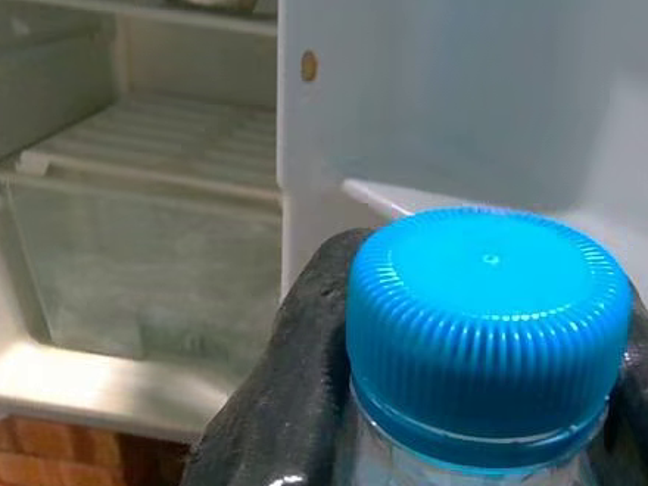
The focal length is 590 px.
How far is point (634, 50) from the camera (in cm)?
24.2
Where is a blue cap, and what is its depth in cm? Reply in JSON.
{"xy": [489, 314], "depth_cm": 5.8}
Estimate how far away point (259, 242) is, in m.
0.598
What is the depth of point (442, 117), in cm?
31.1
